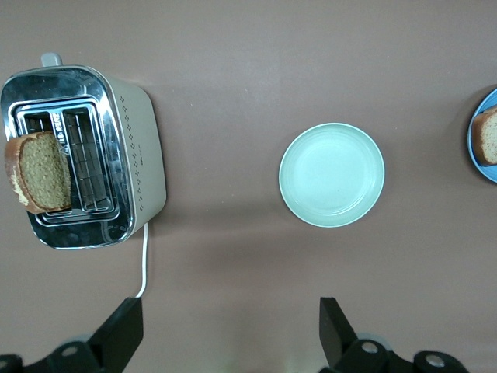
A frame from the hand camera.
**Name the smaller of the two real objects: the bread slice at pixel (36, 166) or the blue plate at pixel (331, 169).
A. the bread slice
B. the blue plate**
A

**For the blue plate at pixel (331, 169), the stationary target, which direction must the bread slice be moved horizontally in the image?
A. left
B. right**
B

**From where the camera sits, is the blue plate at pixel (331, 169) farther or closer than the toaster?
A. farther
B. closer**
A

**The bread slice is fixed in place. Closer to the camera or farther from it: which way does the blue plate at pixel (331, 169) have to go to reach it?
A. closer
B. farther**
A

**Horizontal direction for moving the toaster to the blue plate at pixel (331, 169)? (left/right)
A. right
B. left**
A

